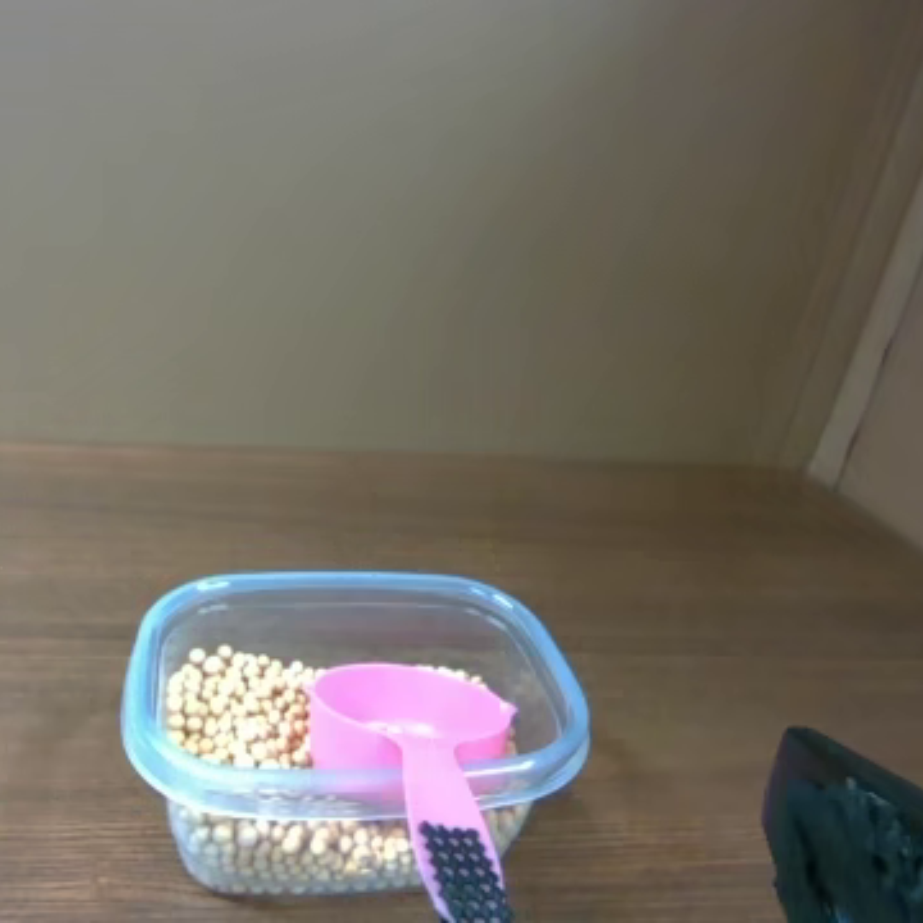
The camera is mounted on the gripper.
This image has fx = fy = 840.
What is the projected distance from the fingertips to the scoop at pixel (385, 734) along the approach direction? Give it in mm. Number only.

135

